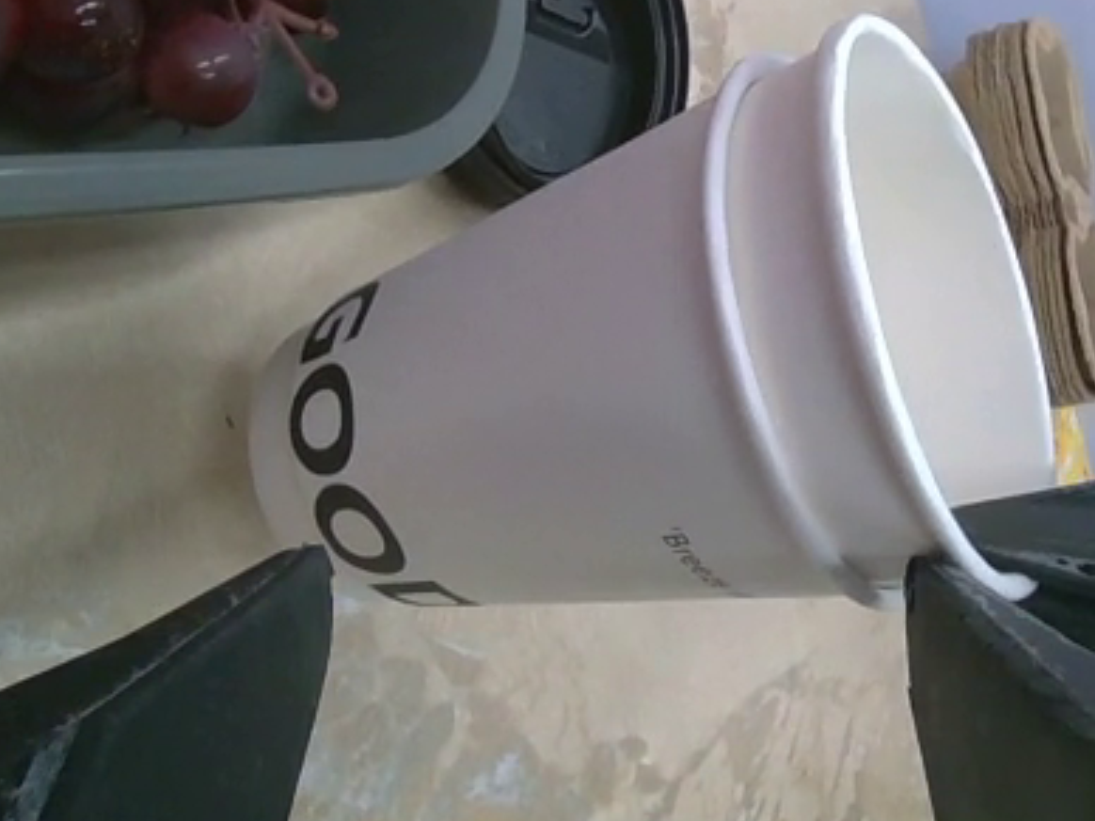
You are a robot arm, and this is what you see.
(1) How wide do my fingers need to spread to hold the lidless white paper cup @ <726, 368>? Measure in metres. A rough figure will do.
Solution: about 0.07 metres
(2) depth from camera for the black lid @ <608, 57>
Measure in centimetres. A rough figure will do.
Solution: about 34 centimetres
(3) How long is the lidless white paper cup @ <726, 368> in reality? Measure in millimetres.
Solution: about 130 millimetres
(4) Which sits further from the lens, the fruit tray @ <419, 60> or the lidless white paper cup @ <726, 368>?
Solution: the fruit tray
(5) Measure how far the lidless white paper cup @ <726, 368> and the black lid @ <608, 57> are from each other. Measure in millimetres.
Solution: about 224 millimetres
